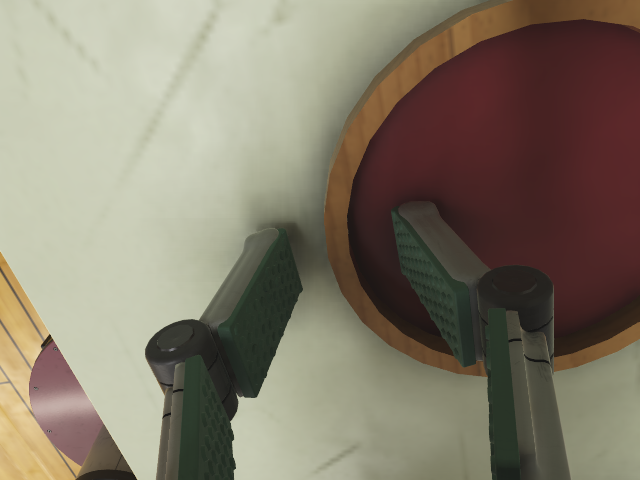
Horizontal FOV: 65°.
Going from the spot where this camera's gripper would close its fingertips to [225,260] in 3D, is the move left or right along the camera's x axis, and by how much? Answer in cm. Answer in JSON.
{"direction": "left", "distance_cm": 4.1}

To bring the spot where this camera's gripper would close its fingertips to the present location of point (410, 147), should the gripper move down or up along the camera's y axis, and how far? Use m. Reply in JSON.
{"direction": "up", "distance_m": 0.036}

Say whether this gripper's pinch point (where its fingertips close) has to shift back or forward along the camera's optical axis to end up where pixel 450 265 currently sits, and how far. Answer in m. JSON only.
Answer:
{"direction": "back", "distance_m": 0.036}

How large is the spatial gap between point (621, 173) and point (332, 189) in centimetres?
8.9

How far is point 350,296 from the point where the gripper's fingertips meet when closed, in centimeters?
1.6

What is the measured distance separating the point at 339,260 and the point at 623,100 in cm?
9.5

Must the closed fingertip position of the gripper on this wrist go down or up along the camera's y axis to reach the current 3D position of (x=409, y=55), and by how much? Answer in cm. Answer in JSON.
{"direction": "up", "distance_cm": 5.6}

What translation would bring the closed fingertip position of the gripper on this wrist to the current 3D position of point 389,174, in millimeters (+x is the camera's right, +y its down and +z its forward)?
(14, -28, -1)

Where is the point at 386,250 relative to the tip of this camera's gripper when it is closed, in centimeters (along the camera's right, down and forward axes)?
(1.5, -0.4, 1.2)

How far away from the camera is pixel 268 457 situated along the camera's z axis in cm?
22.8

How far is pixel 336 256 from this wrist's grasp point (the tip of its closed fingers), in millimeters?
5

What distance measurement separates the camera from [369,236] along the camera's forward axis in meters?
0.168

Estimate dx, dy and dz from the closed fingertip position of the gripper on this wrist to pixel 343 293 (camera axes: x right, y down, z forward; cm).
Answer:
(0.0, 1.0, 1.0)

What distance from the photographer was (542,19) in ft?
0.415

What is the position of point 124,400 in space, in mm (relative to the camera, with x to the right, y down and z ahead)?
(-82, 68, 212)

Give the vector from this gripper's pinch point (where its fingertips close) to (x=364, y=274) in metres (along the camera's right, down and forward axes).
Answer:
(0.008, 0.004, 0.017)

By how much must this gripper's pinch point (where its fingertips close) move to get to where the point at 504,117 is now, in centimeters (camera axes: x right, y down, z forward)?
(4.6, -4.3, -1.0)

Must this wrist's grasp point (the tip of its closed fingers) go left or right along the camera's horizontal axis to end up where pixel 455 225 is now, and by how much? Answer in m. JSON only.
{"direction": "right", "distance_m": 0.036}

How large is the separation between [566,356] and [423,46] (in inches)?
4.72

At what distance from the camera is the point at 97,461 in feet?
2.596
